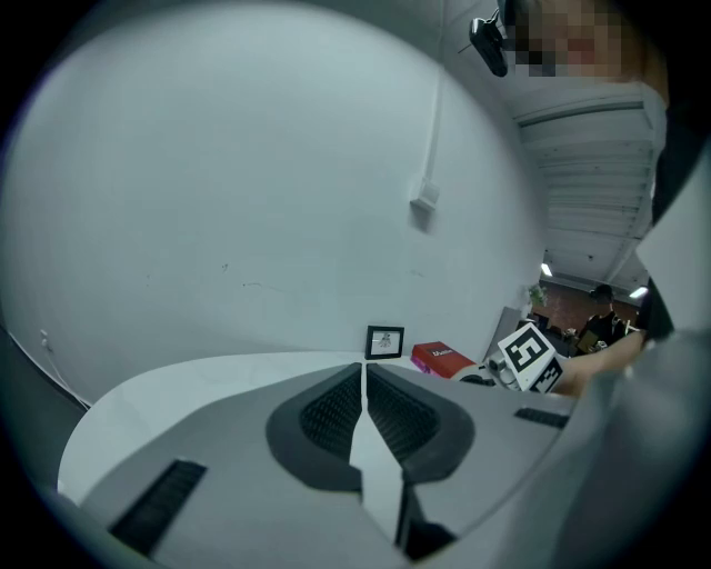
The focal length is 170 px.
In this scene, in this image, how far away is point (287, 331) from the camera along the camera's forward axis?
1.501 feet

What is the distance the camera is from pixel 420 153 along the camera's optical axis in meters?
0.491

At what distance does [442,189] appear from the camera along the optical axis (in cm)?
55.7

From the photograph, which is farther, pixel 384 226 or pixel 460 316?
pixel 460 316

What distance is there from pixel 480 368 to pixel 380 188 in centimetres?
51.6

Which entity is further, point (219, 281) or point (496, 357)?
point (219, 281)

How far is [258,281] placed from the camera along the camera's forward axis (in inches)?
15.87

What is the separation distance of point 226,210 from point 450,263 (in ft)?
2.583

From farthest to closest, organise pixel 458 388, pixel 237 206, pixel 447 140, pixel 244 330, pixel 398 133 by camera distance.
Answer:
1. pixel 447 140
2. pixel 398 133
3. pixel 244 330
4. pixel 237 206
5. pixel 458 388

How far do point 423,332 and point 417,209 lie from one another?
491 millimetres

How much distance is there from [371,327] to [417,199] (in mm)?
441

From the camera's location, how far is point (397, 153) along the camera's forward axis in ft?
1.512

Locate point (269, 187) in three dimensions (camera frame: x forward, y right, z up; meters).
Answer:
(0.362, -0.222, 0.246)

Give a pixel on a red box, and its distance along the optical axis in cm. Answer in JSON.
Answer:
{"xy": [444, 359], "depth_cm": 50.2}

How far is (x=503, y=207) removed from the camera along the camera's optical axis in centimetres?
75.7

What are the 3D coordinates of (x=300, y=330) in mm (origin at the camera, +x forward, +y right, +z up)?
(472, -168, -137)

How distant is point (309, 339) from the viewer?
48.8 centimetres

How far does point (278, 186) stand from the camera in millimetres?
369
